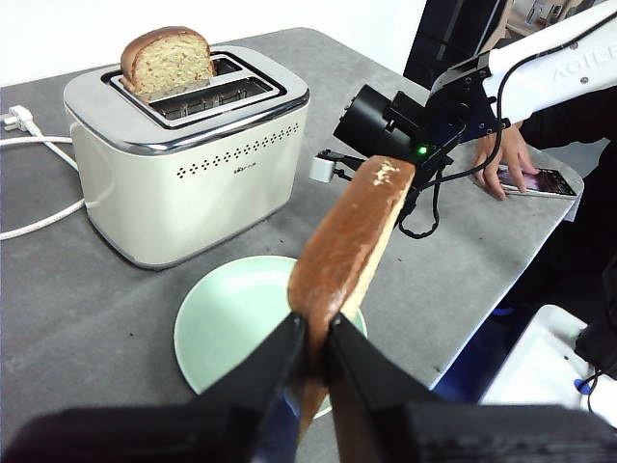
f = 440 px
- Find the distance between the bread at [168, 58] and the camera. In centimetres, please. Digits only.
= 45.6
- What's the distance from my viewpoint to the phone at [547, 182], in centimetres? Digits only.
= 82.3
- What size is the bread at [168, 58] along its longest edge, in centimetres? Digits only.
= 9.8
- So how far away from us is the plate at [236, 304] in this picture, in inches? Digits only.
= 19.3
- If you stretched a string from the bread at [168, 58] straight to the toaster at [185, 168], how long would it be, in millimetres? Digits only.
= 129
